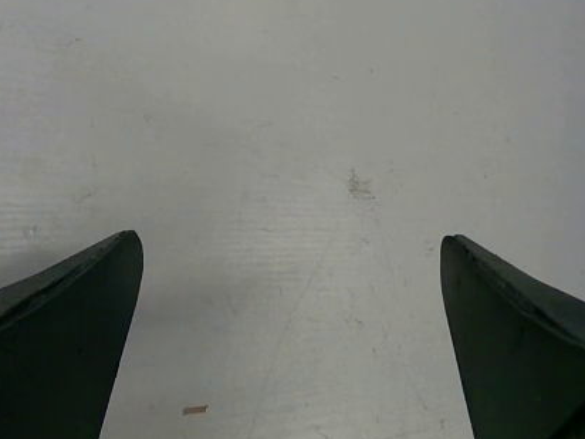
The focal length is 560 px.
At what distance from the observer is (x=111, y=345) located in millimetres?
130

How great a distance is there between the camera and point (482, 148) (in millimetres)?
344

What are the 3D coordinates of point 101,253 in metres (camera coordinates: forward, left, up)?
(0.125, 0.042, -0.007)

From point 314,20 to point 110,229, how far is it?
0.475ft

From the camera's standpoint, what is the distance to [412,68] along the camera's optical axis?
31.3 centimetres

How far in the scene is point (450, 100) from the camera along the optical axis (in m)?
0.330

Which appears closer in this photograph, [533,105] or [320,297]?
[320,297]

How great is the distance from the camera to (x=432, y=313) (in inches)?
11.97

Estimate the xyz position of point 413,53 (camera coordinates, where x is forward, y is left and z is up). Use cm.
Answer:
(31.5, -7.0, 9.6)

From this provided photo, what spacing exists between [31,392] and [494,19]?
14.38 inches

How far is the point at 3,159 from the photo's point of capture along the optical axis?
0.189 metres

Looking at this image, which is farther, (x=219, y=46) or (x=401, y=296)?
(x=401, y=296)

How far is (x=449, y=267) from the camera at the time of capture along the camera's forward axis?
0.142m

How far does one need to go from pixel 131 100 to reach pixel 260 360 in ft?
0.390

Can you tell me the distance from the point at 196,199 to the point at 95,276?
0.111 meters

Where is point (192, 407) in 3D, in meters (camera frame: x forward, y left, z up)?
(0.221, 0.038, -0.072)

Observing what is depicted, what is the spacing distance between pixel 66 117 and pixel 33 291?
11.8 cm

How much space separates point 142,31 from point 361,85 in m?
0.118

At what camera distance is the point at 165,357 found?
21.7 centimetres

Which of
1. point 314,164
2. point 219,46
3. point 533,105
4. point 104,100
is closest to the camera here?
point 104,100

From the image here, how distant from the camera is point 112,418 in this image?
204mm

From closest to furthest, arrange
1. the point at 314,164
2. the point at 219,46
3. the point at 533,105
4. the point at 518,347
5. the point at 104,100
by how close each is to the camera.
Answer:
the point at 518,347 < the point at 104,100 < the point at 219,46 < the point at 314,164 < the point at 533,105

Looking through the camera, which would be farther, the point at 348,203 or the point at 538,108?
the point at 538,108
